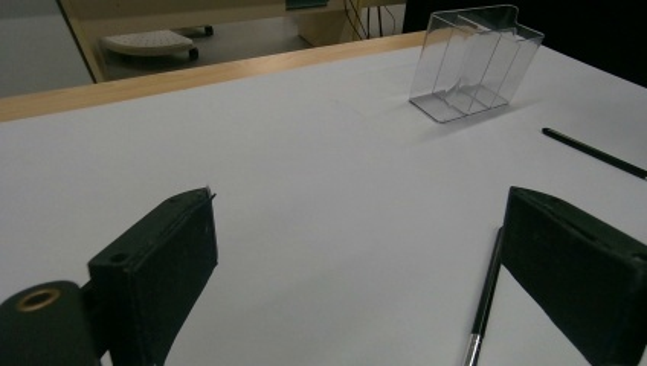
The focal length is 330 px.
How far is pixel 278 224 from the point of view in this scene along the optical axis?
0.829ft

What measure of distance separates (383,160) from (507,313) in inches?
6.35

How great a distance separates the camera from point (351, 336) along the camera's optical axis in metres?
0.195

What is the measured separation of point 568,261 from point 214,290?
0.192m

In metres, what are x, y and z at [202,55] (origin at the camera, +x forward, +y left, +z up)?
(1.815, 0.671, 0.700)

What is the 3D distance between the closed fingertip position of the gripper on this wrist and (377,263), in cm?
13.3

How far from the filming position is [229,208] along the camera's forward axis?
0.262m

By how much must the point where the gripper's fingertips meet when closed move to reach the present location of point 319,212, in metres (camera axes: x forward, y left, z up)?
(0.151, 0.013, -0.016)

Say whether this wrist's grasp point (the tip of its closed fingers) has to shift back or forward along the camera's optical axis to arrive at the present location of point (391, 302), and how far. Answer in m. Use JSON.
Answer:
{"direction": "forward", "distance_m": 0.099}

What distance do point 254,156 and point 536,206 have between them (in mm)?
258

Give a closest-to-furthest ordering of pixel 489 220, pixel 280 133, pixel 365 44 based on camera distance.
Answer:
1. pixel 489 220
2. pixel 280 133
3. pixel 365 44

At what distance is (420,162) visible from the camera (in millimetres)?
320

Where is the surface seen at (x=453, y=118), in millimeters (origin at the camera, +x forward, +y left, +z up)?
(378, -149, 74)

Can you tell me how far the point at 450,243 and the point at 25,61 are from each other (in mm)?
1442

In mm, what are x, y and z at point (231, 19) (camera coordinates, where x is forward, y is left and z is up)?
(1402, 396, 697)

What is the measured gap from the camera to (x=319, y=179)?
0.294 meters

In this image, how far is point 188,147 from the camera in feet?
1.025

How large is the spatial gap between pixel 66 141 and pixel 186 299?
0.316m

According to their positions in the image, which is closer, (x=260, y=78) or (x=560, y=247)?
(x=560, y=247)

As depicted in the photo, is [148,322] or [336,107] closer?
[148,322]

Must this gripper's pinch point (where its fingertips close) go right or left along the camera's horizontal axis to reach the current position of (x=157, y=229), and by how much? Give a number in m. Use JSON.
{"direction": "left", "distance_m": 0.046}

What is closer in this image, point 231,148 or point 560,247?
point 560,247

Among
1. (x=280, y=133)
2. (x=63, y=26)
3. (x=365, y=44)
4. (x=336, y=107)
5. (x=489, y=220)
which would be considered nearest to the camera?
(x=489, y=220)

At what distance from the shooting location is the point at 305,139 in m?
0.335

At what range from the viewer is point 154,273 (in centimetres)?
6.6

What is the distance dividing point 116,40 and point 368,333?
6.441ft

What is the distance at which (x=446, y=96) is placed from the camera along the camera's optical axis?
13.93 inches
